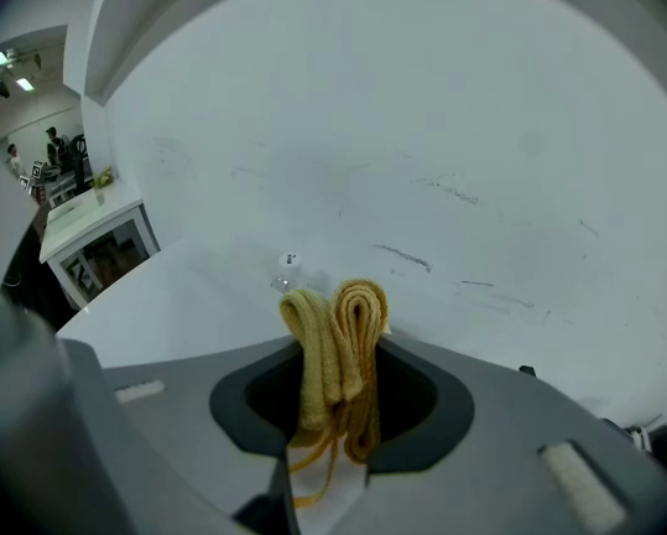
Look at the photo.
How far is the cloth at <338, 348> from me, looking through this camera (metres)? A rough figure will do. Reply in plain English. Along the camera's viewing axis, the cloth at <338, 348> is 0.09m out.
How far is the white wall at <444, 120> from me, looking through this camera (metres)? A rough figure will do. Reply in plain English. Along the camera's viewing axis, the white wall at <444, 120> is 0.12m out.
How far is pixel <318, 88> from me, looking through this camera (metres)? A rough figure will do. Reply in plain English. Along the camera's viewing axis, pixel <318, 88> is 0.15m out.
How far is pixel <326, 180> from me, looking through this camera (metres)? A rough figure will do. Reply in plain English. Along the camera's viewing axis, pixel <326, 180> is 0.22m out.
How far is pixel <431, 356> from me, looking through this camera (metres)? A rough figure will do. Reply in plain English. Along the camera's viewing axis, pixel <431, 356> is 0.08m out.
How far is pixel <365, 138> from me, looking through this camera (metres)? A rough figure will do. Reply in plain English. Along the camera's viewing axis, pixel <365, 138> is 0.17m out.
